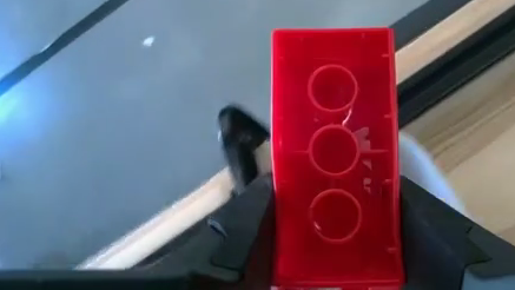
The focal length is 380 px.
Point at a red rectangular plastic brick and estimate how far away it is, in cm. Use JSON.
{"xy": [337, 198], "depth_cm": 9.4}
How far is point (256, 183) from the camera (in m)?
0.099
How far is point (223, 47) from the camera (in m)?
1.395
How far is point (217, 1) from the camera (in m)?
1.465
